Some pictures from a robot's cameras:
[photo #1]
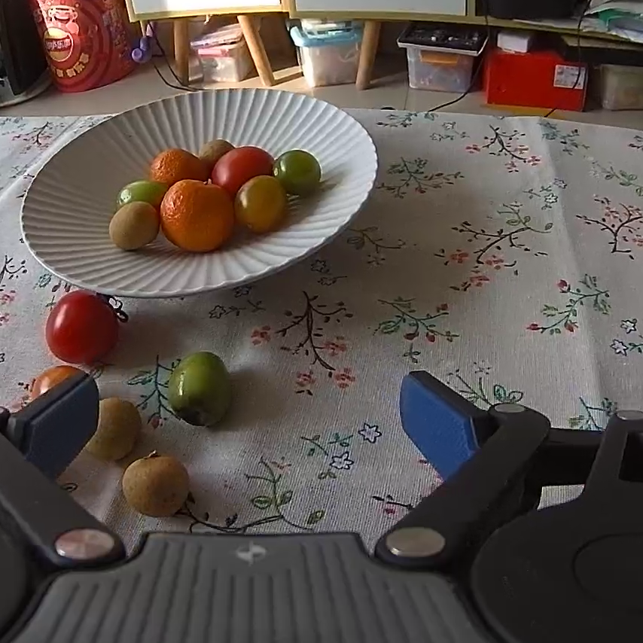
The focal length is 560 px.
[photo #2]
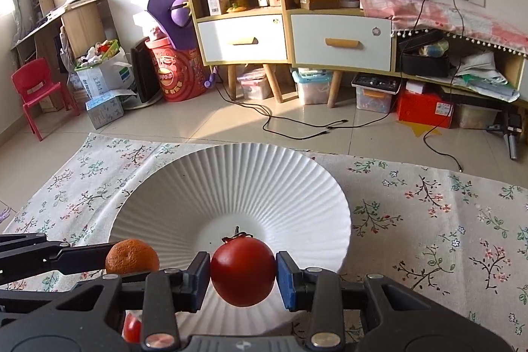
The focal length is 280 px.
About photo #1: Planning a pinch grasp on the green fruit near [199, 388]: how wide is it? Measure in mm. Edge to edge, the green fruit near [199, 388] spans 27 millimeters.
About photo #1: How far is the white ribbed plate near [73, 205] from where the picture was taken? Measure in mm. The picture puts the white ribbed plate near [73, 205] at a depth of 328 millimeters.
